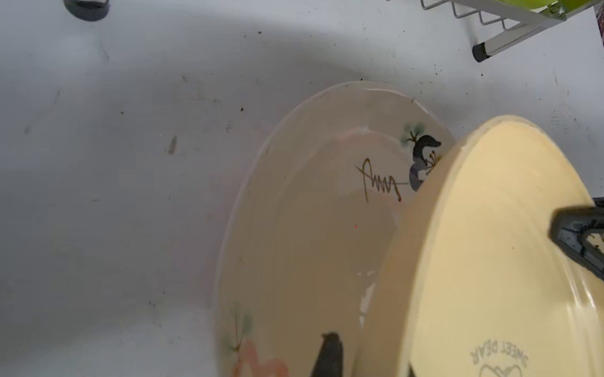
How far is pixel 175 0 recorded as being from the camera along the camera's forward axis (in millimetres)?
188

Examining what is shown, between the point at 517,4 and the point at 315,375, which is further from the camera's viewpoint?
the point at 517,4

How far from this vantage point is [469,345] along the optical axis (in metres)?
0.13

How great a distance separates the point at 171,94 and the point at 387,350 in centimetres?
15.4

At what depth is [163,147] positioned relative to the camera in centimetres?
18.0

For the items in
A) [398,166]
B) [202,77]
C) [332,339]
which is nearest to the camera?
[332,339]

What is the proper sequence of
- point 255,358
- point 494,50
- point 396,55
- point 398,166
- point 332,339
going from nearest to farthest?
point 332,339, point 255,358, point 398,166, point 396,55, point 494,50

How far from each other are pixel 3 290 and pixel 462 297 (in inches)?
6.47

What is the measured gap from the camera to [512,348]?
0.15 meters

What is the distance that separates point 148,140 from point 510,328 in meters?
0.18

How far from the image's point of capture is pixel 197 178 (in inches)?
7.34

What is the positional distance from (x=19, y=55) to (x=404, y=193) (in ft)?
0.64

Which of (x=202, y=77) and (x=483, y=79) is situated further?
(x=483, y=79)

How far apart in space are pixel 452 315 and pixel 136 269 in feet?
0.42

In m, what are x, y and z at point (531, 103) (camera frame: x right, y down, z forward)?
(0.256, -0.088, 0.364)

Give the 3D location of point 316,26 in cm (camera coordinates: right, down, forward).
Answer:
(1.0, -9.9, 23.0)

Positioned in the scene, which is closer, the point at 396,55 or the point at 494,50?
the point at 396,55

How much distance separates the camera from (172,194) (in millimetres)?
181

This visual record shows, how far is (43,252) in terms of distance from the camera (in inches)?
6.22

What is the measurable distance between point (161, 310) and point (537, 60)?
44.4 centimetres

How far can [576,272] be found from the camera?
177 mm

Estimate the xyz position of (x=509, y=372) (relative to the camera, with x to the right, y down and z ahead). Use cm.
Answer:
(8.5, 7.0, 14.6)

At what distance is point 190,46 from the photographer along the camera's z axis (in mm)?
190
